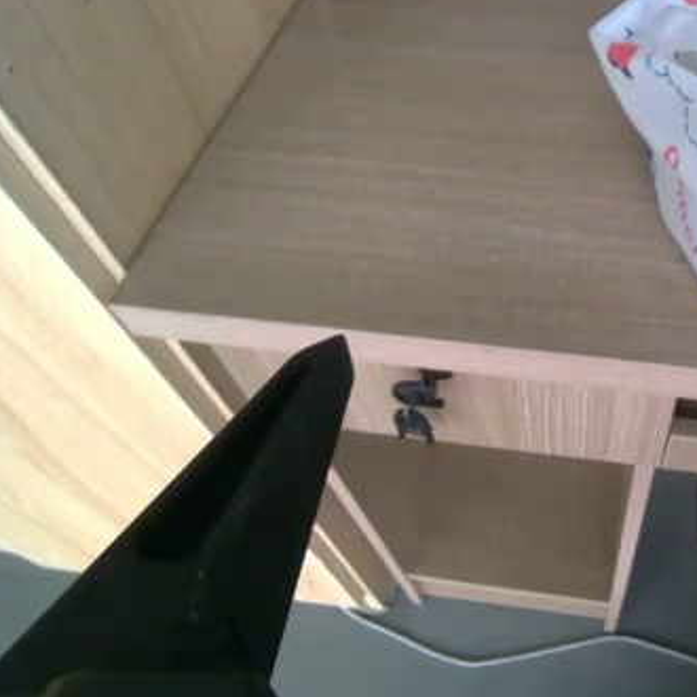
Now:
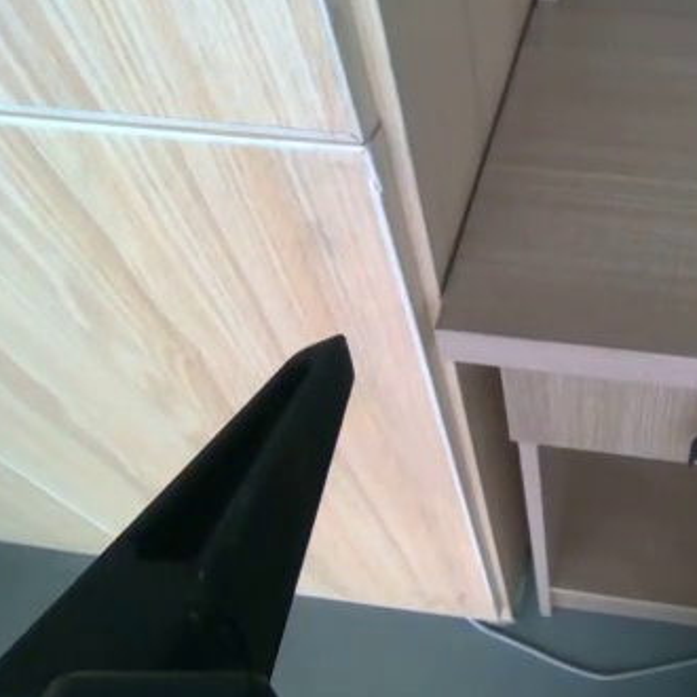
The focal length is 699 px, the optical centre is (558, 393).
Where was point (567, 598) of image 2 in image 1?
[433, 586]
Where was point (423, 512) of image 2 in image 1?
hidden
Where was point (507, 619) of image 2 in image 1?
[377, 607]
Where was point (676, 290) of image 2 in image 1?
[349, 265]
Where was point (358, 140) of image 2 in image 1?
out of view
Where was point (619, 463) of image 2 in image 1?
[488, 453]
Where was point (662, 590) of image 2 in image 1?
[518, 576]
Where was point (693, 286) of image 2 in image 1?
[367, 261]
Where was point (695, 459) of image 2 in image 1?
[404, 432]
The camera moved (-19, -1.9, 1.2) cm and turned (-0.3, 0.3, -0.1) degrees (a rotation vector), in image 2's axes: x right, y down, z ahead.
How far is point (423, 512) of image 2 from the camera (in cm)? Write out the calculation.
Same point in image 1: hidden, so can't triangulate
Depth by eye ≈ 62.1 cm
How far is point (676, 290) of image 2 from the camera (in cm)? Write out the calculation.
Same point in image 1: (349, 265)
Lens distortion: small
With the camera's turn undone = (349, 265) rotated by (0.3, -0.3, 0.1) degrees = (345, 261)
Parallax in x = 345 - 676 = -331 px
Pixels from centre = 345 - 558 = -213 px
Depth = (focal length * move right - pixels from centre * move ahead) / parallax = (699 * (-19) - (-213) * 1.2) / (-331) = (-13281 - (-255.6)) / (-331) = -13025.4 / (-331) = 39.4 cm
